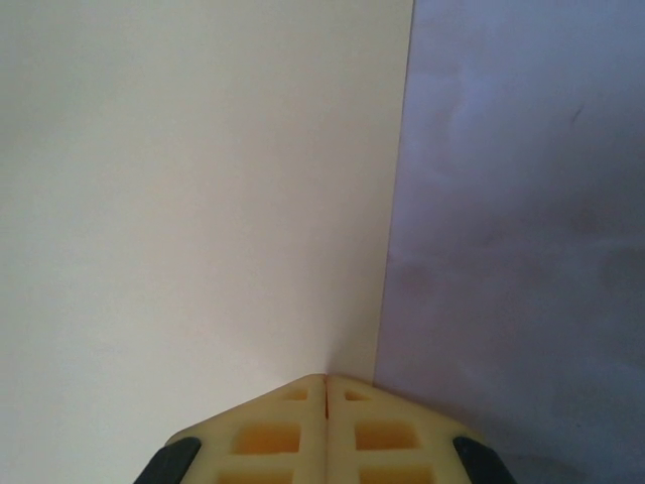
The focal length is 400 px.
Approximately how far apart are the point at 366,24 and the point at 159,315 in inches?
4.03

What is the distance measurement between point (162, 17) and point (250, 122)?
0.04 meters

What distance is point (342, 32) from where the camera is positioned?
71mm

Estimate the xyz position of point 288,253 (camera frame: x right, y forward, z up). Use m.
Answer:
(-0.008, 0.090, -0.002)

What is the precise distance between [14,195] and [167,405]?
11.2 cm

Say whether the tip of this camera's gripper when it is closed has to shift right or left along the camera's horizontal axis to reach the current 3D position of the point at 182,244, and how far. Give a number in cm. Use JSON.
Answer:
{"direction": "left", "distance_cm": 4.0}

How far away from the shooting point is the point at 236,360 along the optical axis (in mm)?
110

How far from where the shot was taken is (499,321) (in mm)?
68

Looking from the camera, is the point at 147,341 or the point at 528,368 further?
the point at 147,341

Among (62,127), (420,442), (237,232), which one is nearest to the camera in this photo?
(420,442)

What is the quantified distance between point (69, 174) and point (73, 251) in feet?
0.10

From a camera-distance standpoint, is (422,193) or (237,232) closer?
(422,193)

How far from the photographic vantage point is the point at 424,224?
0.07 metres

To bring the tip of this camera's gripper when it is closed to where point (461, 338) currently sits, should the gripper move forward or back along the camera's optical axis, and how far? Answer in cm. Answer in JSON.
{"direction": "back", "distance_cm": 2.1}

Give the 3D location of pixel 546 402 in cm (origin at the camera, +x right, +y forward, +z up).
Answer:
(3.8, 6.7, -2.7)

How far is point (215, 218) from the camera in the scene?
10.1cm

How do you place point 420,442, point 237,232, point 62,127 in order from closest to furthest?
point 420,442
point 237,232
point 62,127

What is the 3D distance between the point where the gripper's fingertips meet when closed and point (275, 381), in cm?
1.6

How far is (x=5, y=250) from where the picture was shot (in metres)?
0.19

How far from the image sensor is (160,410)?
0.14m

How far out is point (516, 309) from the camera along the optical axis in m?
0.07

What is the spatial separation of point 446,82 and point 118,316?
0.13m

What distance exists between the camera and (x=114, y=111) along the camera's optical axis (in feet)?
0.37

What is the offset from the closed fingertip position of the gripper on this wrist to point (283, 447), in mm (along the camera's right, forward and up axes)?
(-8, -21, -2)

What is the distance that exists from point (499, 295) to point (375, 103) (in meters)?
0.04

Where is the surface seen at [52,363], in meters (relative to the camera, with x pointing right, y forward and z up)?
(-0.129, 0.188, -0.056)
